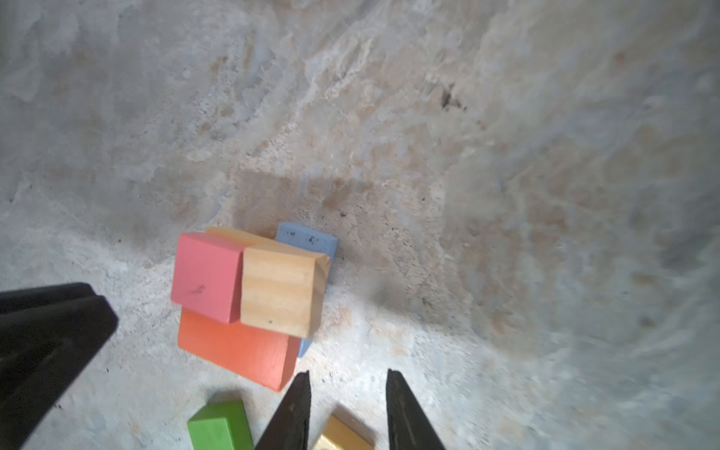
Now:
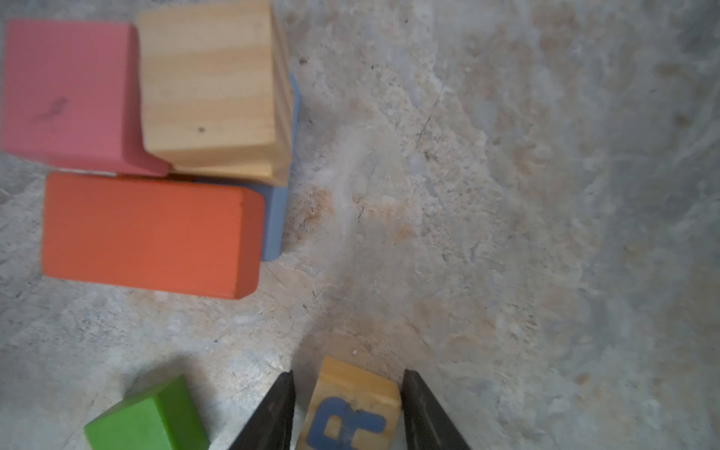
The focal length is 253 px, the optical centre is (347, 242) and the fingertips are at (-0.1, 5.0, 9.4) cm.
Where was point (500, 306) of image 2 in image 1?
[463, 420]
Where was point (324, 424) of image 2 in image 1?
out of view
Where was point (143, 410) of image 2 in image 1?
[220, 423]
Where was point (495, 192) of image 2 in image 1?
[472, 340]
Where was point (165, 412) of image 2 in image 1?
[231, 428]
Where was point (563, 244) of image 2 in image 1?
[521, 391]
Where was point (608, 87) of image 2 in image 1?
[584, 281]
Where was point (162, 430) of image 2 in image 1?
[229, 438]
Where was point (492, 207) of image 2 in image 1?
[468, 350]
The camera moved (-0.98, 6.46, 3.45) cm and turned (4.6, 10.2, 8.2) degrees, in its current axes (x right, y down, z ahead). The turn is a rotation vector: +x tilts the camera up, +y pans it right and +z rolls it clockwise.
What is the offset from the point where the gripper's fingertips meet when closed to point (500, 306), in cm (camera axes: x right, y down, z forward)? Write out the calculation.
Match in image 1: (463, 420)
Lens distortion: small, but non-square pixels can throw off triangulation
Estimated depth ~ 9.6 cm
Right of the camera ~ 5.8 cm
Down from the camera ~ 2.2 cm
From the fingertips = (right, down, depth) - fingertips = (5.8, 2.2, 9.6) - (-0.1, 5.0, 9.4) = (5.9, -2.8, 0.2) cm
Between the fingers? no
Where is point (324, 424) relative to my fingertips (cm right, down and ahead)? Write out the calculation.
Match in image 1: out of view, so can't triangulate
Estimated depth ~ 8.2 cm
Right of the camera ~ -0.7 cm
Down from the camera ~ 5.5 cm
From the fingertips = (right, down, depth) - fingertips = (-0.7, 5.5, 8.2) - (-0.1, 5.0, 9.4) = (-0.6, 0.5, -1.2) cm
Between the fingers? yes
